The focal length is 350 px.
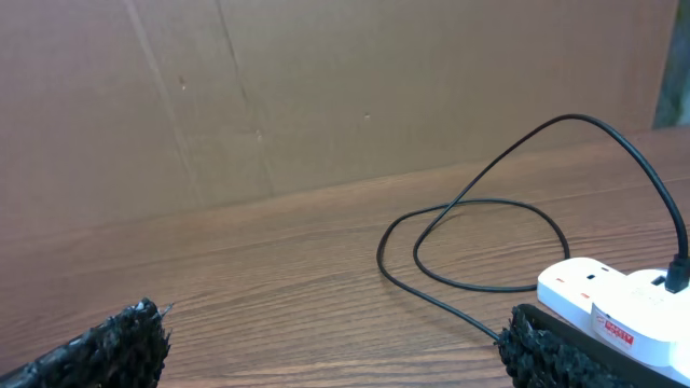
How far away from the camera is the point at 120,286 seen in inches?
19.01

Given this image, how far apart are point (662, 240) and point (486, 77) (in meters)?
0.330

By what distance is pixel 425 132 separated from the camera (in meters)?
0.605

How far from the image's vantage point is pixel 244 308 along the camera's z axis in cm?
39.0

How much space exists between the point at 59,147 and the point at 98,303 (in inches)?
13.65

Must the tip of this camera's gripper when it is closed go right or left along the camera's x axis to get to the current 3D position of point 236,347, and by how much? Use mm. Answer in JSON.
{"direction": "left", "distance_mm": 103}

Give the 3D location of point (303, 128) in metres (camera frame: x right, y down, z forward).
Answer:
(-0.067, -0.110, 0.608)

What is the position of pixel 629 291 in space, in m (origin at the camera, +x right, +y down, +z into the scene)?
(0.200, 0.069, 0.241)

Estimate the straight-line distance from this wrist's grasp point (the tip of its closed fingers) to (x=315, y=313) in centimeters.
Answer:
28.4

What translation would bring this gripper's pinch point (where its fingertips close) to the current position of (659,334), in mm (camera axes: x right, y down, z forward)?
(198, 54, 122)

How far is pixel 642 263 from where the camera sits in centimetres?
33.3

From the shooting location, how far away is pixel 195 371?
0.324 m

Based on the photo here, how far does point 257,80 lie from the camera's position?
1.889ft

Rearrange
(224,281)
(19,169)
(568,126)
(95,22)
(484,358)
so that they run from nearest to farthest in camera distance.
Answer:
(484,358) < (224,281) < (95,22) < (568,126) < (19,169)

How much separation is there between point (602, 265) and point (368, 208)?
0.305 meters

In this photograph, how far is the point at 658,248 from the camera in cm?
34.6

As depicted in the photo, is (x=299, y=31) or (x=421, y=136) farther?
(x=421, y=136)

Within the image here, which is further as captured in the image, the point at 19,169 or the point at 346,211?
the point at 19,169

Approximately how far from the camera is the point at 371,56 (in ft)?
1.824

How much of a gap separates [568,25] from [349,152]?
39.2 cm

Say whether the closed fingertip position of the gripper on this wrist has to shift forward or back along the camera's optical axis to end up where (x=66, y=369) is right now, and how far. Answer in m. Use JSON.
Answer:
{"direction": "back", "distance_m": 0.035}

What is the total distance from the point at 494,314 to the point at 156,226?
22.83 inches

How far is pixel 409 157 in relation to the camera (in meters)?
0.626

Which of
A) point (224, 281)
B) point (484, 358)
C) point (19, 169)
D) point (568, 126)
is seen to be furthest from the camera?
point (19, 169)

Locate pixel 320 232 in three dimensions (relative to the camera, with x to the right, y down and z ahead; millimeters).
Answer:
(-31, 58, 507)

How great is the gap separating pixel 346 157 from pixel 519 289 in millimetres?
370

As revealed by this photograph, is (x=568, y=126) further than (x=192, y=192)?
No
